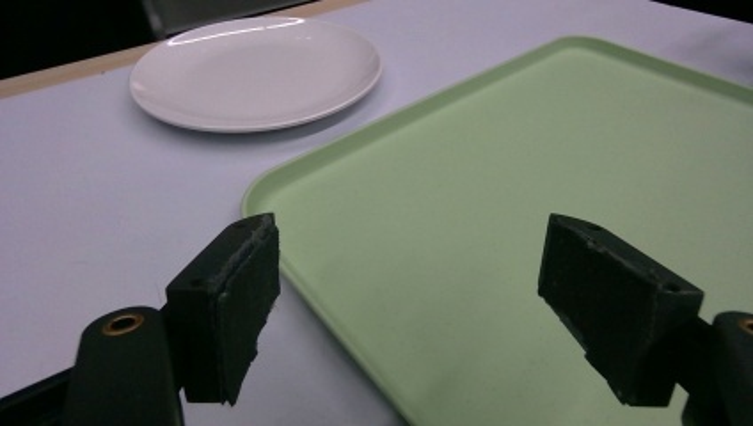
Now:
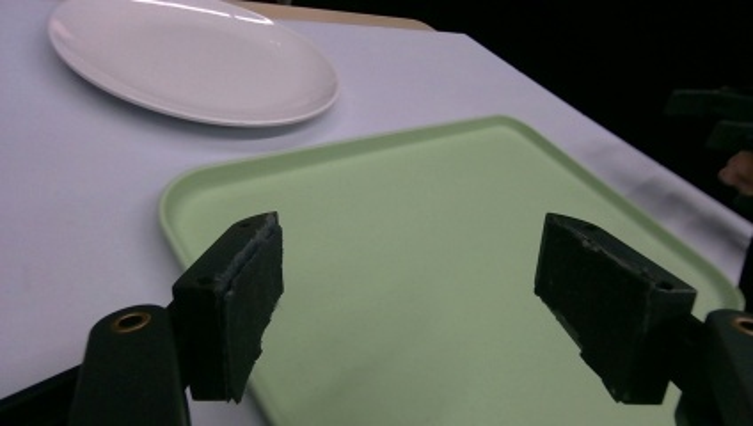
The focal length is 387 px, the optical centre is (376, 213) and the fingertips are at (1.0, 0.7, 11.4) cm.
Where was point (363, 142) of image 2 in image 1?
[416, 107]
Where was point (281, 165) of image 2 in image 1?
[340, 151]
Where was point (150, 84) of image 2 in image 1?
[215, 110]
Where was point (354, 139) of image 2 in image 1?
[406, 106]
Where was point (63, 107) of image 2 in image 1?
[155, 149]
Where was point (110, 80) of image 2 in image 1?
[184, 117]
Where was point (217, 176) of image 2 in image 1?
[286, 175]
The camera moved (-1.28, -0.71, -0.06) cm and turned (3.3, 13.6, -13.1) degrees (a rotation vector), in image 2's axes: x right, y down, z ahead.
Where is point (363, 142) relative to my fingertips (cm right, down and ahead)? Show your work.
Match in image 1: (416, 107)
Lens distortion: small
Corrected for the turn = (416, 107) rotated by (-3.3, -13.6, 13.1) degrees = (345, 132)
Disparity in x = 345 - 363 = -18 px
Pixels from centre = 345 - 376 = -31 px
Depth = (focal length * move right - pixels from centre * move ahead) / disparity = (387 * (-1.28) - (-31) * (-0.06)) / (-18) = (-495.36 - 1.86) / (-18) = -497.22 / (-18) = 27.6 cm
Right of the camera = (x - centre x) * depth / focal length = (363 - 376) * 27.6 / 387 = -0.9 cm
Down from the camera = (y - centre y) * depth / focal length = (142 - 213) * 27.6 / 387 = -5.1 cm
Offset = (right, down, depth) - fingertips = (-0.9, -5.1, 27.6) - (1.0, 0.7, 11.4) = (-1.9, -5.8, 16.2) cm
If I closed now, would that point be between the fingertips? no
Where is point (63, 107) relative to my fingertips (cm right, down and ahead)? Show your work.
Match in image 1: (155, 149)
Lens distortion: small, but the point shifts too little to triangulate reliably
Estimated depth ~ 22.4 cm
Right of the camera ~ -18.4 cm
Down from the camera ~ -6.2 cm
Offset = (right, down, depth) - fingertips = (-18.4, -6.2, 22.4) - (1.0, 0.7, 11.4) = (-19.4, -6.9, 11.0) cm
If I closed now, would that point be between the fingertips? no
